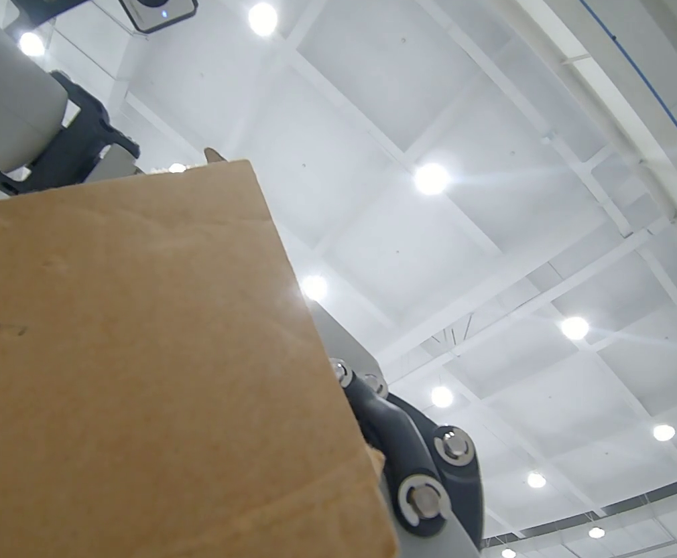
Estimate the real-world distance between pixel 602,337 and pixel 586,538. In meters, please. My estimate is 3.93 m.
Please report the distance between the lens and pixel 586,538. In meters, please. Depth: 5.54 m.
how far away is the white panelled ceiling at 487,126 from the camera in this shot
In meters, please. Somewhere near 4.39 m.
Compute the depth of pixel 570,228 in camera coordinates. In meters, please. 4.41 m or so.
Estimate the true distance between the white panelled ceiling at 487,126 and pixel 583,293. In meters, please. About 2.63 m apart.
Give me the depth of pixel 602,337. In meters, please. 4.70 m from the camera.
Estimate how far pixel 335,181 lies from pixel 395,368 in the physical scene. In meters, please. About 3.51 m, straight-line.
Which one's further back, pixel 583,293 or pixel 395,368? I think pixel 395,368.
